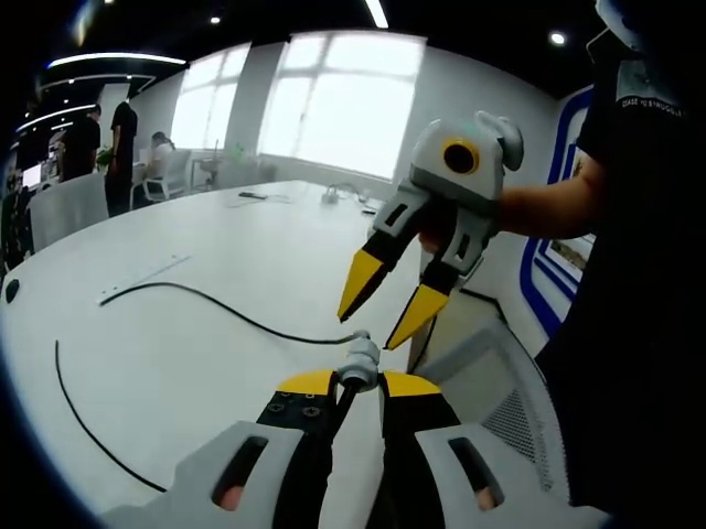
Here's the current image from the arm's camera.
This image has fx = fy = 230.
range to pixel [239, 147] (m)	2.68
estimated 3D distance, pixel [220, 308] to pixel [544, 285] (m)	2.11
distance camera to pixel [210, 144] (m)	2.82
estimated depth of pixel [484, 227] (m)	0.17
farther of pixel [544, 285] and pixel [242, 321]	pixel [544, 285]
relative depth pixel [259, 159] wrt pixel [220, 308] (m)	2.26
